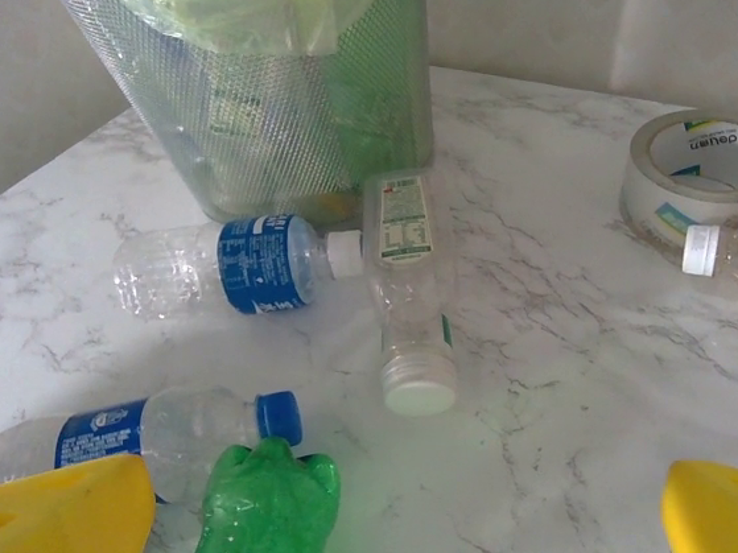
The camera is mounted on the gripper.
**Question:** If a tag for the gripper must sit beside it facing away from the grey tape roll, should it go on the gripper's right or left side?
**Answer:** left

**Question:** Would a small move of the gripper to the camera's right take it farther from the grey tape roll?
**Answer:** no

